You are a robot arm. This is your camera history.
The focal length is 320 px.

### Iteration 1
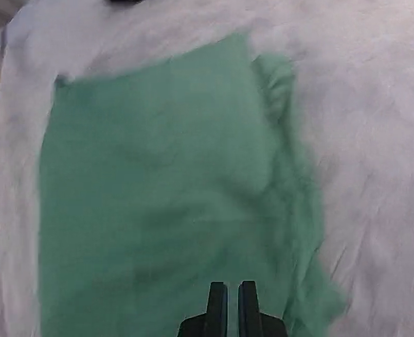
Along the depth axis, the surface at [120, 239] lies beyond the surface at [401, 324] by 130mm.
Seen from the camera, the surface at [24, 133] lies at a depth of 466mm.

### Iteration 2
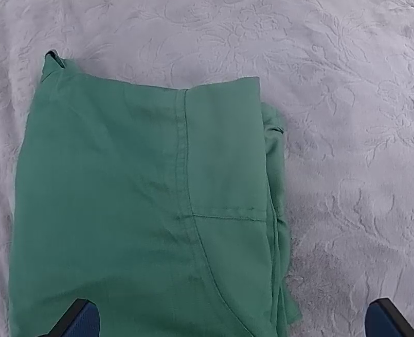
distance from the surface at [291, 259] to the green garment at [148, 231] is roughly 124mm
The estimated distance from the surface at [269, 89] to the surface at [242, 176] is 100mm.
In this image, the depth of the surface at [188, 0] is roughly 361mm.
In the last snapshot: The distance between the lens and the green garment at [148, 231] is 268mm.
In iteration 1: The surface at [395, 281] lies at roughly 135mm from the camera.
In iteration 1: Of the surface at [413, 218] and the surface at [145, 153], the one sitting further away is the surface at [145, 153].
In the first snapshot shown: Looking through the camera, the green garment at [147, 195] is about 253mm away.
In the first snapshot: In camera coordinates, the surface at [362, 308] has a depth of 140mm.
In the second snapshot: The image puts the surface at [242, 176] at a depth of 277mm.
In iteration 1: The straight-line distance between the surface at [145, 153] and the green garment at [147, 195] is 41mm.
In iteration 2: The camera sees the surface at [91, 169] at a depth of 309mm.
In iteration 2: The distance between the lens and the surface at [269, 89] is 312mm.
